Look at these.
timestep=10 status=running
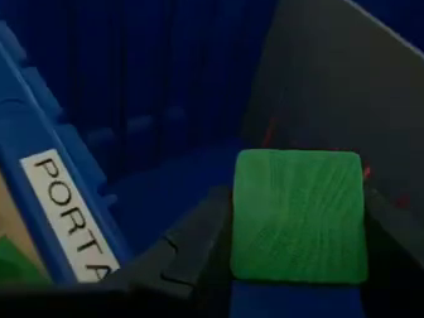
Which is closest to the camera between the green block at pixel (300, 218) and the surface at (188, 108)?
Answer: the green block at pixel (300, 218)
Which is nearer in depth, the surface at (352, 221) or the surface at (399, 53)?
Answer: the surface at (352, 221)
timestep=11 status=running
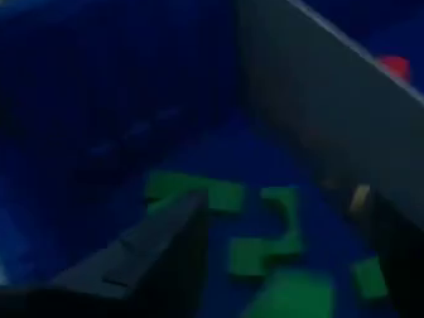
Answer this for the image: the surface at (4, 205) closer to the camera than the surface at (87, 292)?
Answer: no
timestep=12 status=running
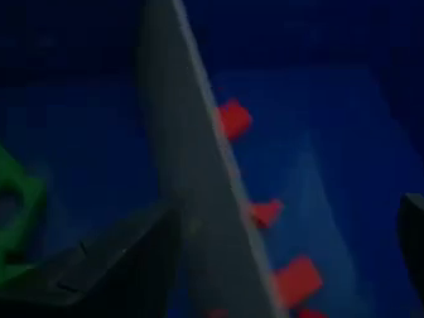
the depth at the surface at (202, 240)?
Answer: 268mm
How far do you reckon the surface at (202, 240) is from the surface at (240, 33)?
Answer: 223mm
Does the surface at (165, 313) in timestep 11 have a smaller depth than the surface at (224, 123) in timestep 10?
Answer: yes
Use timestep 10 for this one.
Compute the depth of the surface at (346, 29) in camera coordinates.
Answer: 267mm
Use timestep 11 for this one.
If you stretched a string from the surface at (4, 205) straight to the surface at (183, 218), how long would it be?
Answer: 120mm
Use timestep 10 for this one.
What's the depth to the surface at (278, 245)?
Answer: 94mm
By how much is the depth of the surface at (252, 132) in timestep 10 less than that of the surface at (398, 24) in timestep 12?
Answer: 59mm
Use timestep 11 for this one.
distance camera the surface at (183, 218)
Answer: 86mm
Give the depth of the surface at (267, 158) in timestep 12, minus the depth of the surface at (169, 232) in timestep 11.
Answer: 346mm
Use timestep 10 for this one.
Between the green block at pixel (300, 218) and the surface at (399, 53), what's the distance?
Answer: 190mm
